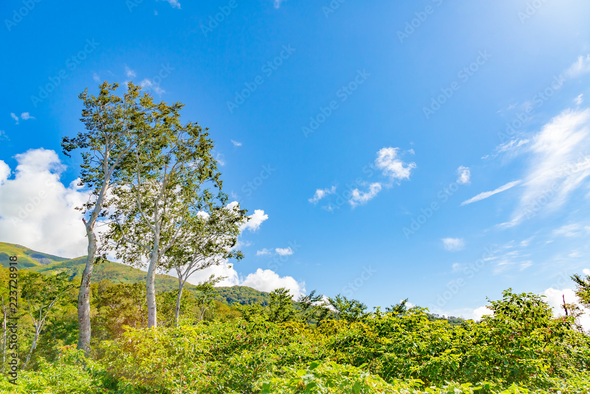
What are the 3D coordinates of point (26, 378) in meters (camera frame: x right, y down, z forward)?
(-6.72, 4.53, 6.50)

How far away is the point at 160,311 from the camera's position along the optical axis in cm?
3384

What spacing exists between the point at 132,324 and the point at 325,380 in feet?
124

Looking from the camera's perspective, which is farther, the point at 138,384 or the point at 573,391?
the point at 138,384

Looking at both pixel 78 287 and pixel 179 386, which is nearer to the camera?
pixel 179 386

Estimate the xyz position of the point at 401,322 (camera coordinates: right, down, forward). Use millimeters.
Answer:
(2930, 3457, 7145)

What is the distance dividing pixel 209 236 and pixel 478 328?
20151 mm

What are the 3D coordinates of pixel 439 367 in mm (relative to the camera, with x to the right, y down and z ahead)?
(2695, 3186, 4852)

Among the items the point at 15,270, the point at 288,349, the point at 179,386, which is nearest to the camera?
the point at 179,386

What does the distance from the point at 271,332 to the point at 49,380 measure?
18.1 ft

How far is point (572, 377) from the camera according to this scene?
438 cm

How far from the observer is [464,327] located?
283 inches

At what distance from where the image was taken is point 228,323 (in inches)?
325

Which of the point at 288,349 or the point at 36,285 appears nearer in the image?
the point at 288,349

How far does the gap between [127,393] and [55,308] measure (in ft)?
120

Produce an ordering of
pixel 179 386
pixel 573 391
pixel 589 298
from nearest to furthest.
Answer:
1. pixel 573 391
2. pixel 179 386
3. pixel 589 298

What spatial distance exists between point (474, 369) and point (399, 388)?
2.80 metres

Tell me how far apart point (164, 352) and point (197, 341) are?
0.79 m

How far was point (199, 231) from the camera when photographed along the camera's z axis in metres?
21.5

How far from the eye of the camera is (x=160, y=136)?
55.9 feet

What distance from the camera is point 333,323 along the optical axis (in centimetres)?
983

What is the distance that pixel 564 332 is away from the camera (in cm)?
568

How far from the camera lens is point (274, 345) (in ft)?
23.4
